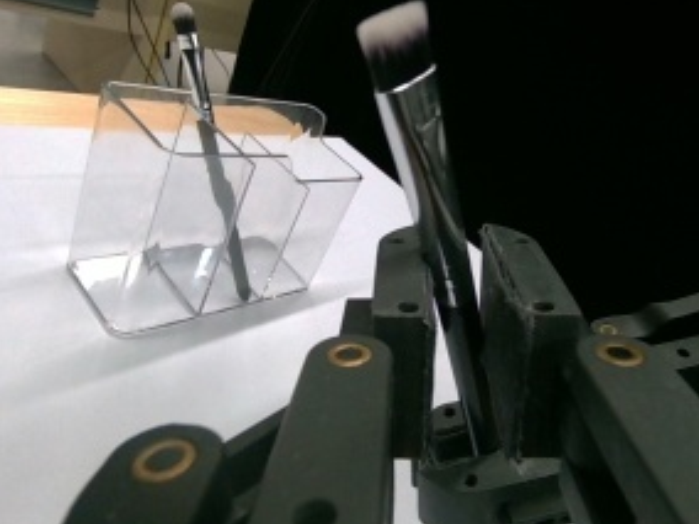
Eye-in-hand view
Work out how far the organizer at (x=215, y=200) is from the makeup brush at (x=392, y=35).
About 176 millimeters.
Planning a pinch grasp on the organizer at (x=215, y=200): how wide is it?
About 130 millimeters.
